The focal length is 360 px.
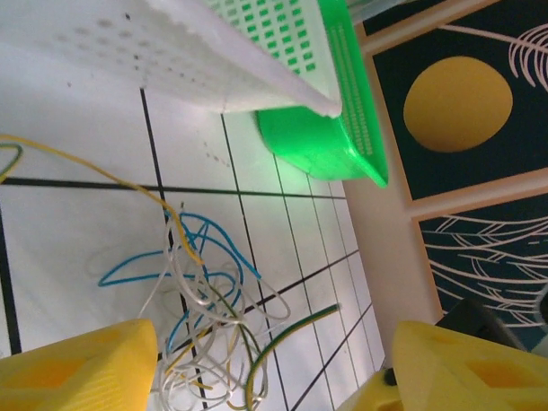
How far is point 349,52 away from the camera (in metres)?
0.593

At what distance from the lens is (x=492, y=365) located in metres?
0.072

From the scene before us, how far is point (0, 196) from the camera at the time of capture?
147mm

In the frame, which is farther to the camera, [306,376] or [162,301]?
[306,376]

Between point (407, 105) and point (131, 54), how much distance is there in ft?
2.095

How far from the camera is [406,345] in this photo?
8.6 centimetres

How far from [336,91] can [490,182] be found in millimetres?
482

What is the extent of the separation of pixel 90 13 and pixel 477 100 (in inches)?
27.22

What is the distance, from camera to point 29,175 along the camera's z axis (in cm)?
15.9

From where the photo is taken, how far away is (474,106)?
65.3 centimetres

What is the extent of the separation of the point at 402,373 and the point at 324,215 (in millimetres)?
448

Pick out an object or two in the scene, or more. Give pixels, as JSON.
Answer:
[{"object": "blue cable", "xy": [210, 237]}, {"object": "yellow-green cable", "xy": [283, 336]}, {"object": "whitish cable", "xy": [193, 323]}]

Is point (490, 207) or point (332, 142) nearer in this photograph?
point (332, 142)

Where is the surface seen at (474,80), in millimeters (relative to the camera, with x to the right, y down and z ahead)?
(368, -229, 653)

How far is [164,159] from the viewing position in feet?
0.807

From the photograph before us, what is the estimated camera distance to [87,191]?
0.185 metres

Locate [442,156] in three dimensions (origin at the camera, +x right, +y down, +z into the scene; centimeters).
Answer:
(31.9, -9.3, 67.6)

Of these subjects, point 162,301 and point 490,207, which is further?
point 490,207
